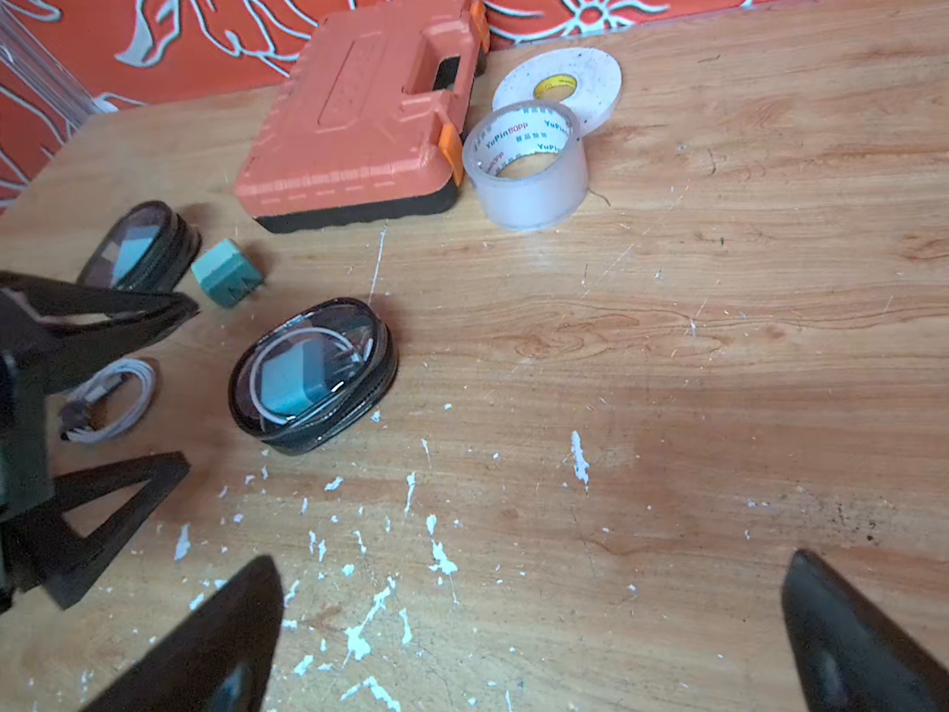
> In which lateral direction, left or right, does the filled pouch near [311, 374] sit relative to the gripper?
left
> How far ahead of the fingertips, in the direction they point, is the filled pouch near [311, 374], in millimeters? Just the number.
209
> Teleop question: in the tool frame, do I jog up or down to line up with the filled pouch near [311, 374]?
down
